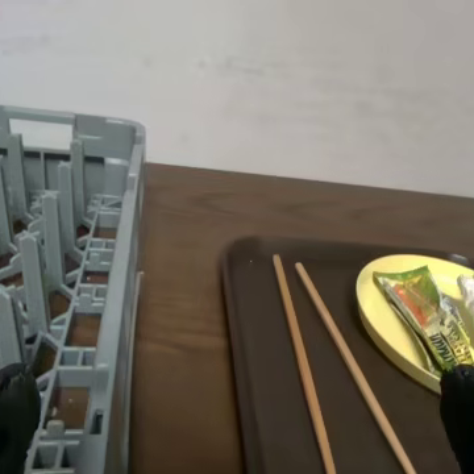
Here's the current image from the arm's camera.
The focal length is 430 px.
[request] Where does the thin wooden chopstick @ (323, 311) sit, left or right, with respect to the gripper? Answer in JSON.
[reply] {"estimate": "right"}
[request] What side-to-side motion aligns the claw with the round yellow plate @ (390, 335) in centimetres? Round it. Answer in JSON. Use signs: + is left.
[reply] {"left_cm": -13}
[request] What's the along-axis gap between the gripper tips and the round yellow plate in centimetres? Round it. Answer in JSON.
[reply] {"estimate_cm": 22}
